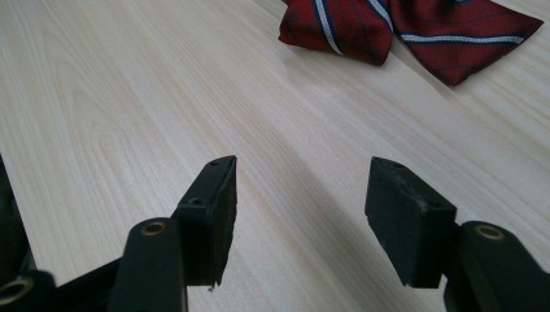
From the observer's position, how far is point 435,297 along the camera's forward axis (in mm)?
115

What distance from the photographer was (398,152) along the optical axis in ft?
0.494

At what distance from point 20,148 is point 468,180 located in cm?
29.3

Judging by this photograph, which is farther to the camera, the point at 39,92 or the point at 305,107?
the point at 39,92

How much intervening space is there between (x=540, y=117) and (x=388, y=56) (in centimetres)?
8.2

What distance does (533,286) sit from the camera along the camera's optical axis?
0.051 m

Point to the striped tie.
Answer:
(362, 25)

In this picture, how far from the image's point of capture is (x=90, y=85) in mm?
213

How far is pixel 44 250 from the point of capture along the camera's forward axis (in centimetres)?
17.4

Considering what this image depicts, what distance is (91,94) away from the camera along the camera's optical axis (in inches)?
8.26

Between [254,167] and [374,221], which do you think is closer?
[374,221]

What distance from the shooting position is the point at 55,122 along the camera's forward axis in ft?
0.683

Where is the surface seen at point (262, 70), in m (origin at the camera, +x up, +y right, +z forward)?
(0.056, -0.008, 0.186)

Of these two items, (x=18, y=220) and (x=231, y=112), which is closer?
(x=231, y=112)

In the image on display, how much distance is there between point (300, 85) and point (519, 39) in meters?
0.119

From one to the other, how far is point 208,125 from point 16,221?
8.55 inches

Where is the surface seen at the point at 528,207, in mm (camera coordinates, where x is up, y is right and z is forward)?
(-24, 118, 130)

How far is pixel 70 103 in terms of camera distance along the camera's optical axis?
211 millimetres
